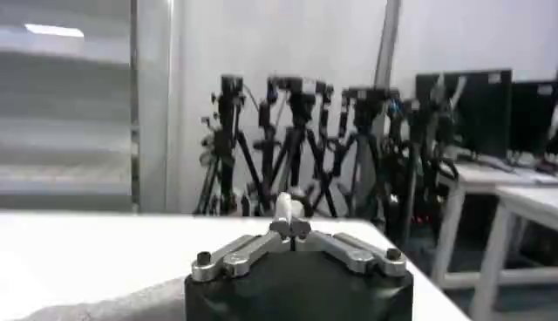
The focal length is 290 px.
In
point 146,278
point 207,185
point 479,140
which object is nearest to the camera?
point 146,278

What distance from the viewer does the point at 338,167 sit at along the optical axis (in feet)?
4.145

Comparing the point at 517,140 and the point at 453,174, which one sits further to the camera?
the point at 517,140

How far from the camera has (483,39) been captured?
1.676 metres

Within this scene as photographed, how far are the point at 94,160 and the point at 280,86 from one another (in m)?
0.710

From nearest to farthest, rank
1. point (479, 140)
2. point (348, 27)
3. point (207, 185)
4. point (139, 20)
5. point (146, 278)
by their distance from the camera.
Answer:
point (146, 278) → point (139, 20) → point (207, 185) → point (479, 140) → point (348, 27)

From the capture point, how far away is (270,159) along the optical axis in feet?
3.410

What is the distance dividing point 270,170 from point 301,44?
2.527ft

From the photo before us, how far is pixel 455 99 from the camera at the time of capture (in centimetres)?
133.6

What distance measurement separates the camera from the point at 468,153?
157.0 centimetres

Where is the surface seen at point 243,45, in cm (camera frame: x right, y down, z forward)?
(-18.9, -58.3, 139.9)

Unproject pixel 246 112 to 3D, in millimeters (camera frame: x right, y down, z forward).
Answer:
(-183, -273, 1466)

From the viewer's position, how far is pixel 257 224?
502 mm

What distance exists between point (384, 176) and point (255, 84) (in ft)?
2.553

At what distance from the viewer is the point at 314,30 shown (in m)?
1.470

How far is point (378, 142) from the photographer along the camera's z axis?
117.5 cm

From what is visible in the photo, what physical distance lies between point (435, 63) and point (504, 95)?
24.81 inches

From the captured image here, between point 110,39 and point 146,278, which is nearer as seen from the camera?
point 146,278

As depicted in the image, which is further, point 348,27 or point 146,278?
point 348,27

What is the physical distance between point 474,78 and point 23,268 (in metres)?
1.523

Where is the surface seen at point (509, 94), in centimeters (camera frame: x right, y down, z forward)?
(87.8, -27.5, 110.3)

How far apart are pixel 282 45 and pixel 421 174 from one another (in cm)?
89.7

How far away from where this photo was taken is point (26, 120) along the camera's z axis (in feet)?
3.518
